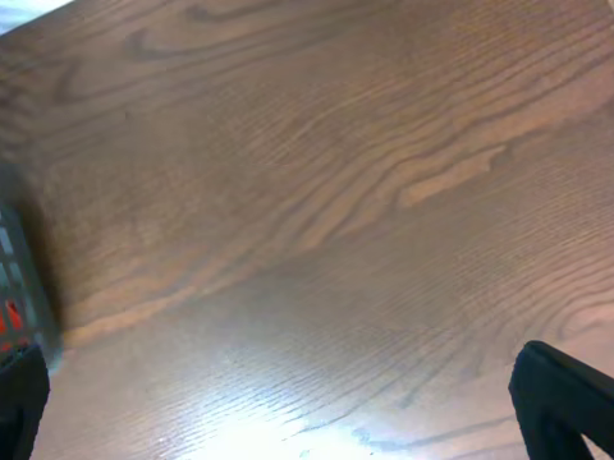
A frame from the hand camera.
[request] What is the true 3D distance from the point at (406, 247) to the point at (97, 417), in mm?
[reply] I get 360 millimetres.
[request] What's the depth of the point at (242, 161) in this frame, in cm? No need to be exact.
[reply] About 42 centimetres.
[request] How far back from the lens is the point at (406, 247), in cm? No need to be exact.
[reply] It's 42 centimetres away.
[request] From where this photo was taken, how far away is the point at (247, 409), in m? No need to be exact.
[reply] Maybe 0.41 metres.
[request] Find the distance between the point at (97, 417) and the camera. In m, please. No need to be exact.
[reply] I'd estimate 0.42 metres.
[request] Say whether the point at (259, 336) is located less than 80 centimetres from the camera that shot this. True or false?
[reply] True.
